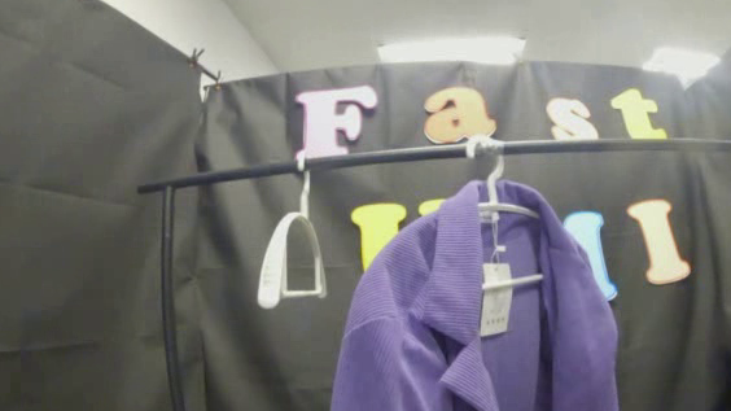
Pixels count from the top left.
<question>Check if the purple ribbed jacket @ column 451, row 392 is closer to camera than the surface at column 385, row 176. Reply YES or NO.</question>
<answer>YES.</answer>
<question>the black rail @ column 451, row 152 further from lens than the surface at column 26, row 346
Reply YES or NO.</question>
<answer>NO.</answer>
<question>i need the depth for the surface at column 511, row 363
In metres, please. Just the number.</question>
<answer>0.438</answer>
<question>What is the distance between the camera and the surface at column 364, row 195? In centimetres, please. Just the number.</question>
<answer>119.9</answer>
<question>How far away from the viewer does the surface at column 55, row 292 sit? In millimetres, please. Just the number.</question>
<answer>678</answer>
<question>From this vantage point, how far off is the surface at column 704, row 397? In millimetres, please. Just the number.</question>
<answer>712</answer>
